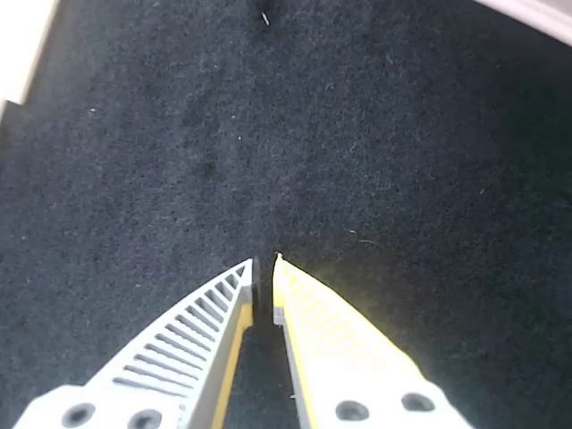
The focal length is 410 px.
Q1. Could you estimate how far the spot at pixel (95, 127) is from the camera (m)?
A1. Close to 0.144 m.

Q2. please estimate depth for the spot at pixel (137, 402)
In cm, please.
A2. It's roughly 7.5 cm from the lens.

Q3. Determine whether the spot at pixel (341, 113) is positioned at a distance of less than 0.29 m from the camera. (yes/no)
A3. yes

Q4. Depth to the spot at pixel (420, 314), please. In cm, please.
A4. Approximately 13.4 cm.

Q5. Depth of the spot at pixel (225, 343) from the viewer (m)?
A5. The spot at pixel (225, 343) sits about 0.100 m away.

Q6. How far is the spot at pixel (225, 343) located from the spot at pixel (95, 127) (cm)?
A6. It comes to 9.2 cm.

